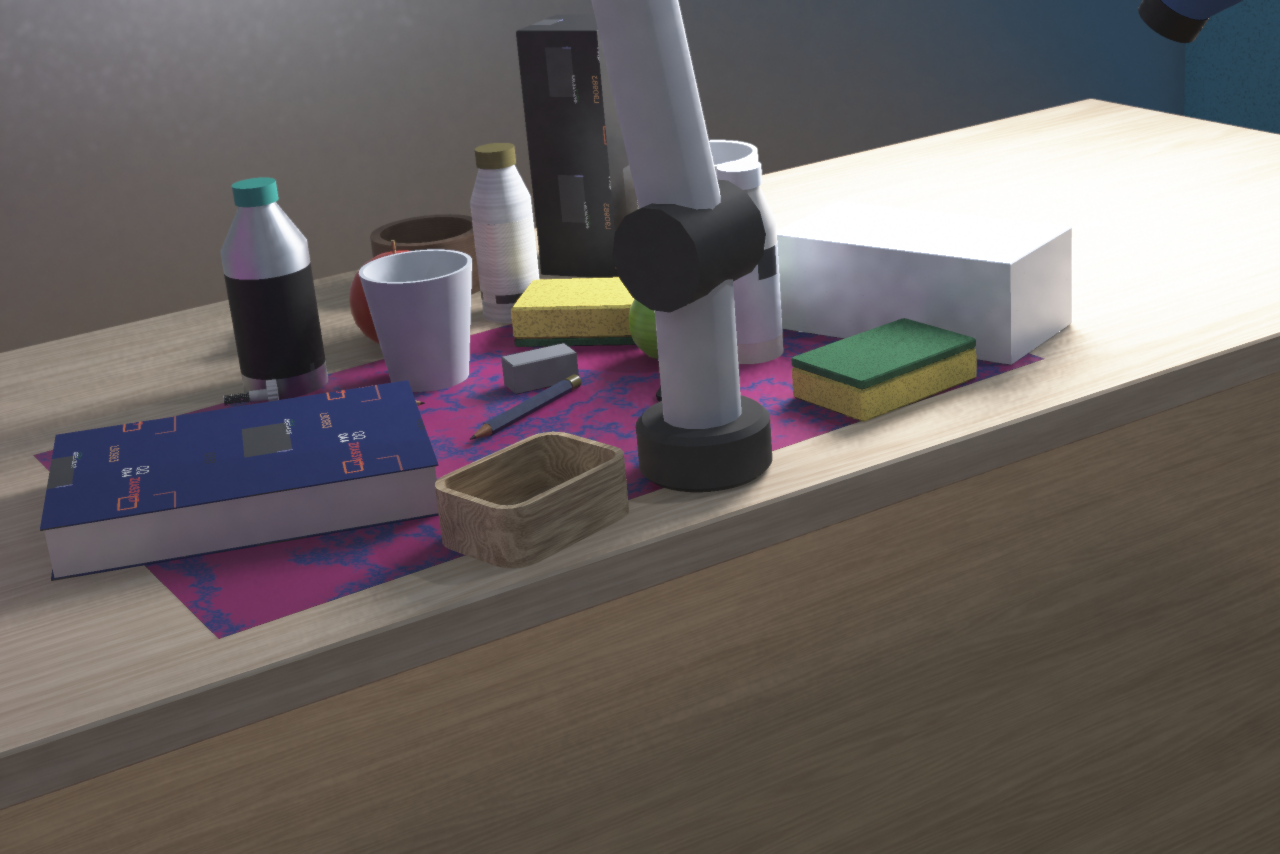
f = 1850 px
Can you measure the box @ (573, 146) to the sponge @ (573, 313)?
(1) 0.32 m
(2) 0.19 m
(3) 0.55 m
2
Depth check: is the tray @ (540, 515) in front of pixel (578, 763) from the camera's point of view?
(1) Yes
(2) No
1
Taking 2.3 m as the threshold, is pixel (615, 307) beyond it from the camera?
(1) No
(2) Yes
1
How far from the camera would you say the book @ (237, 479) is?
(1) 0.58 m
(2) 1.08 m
2
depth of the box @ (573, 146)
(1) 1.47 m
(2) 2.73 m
1
